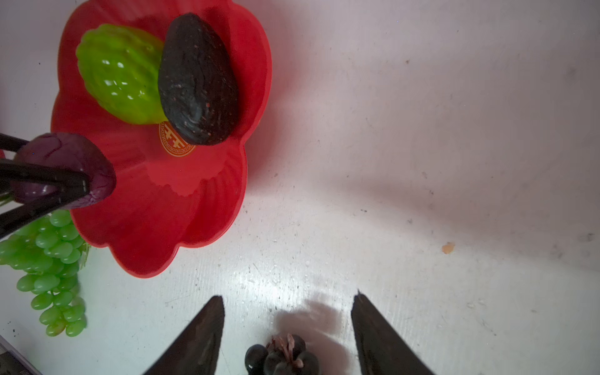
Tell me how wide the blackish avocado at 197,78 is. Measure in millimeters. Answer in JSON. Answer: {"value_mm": 56}
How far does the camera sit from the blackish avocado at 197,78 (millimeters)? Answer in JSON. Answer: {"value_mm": 150}
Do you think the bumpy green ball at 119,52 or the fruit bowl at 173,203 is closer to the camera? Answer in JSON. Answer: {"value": "bumpy green ball"}
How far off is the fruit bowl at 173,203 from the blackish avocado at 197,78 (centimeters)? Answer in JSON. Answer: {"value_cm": 12.5}
